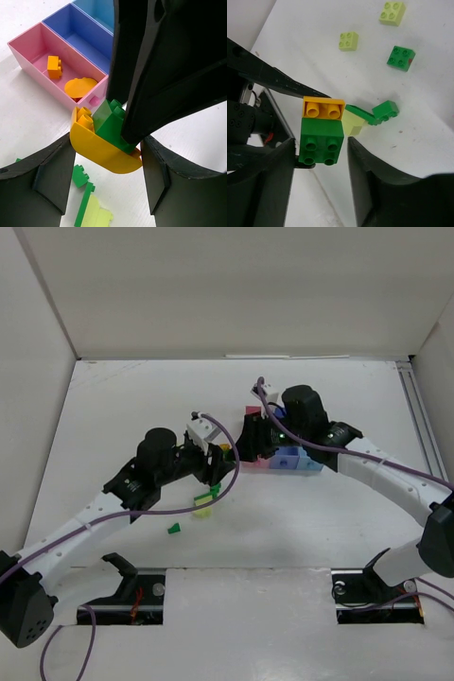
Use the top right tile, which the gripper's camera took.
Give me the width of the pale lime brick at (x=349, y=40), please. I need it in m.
0.037
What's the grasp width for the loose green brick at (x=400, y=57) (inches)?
1.4
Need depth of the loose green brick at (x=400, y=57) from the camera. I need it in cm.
29.9
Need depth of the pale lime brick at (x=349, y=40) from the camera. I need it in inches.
14.3
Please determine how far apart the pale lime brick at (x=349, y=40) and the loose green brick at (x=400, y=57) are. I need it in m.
0.111
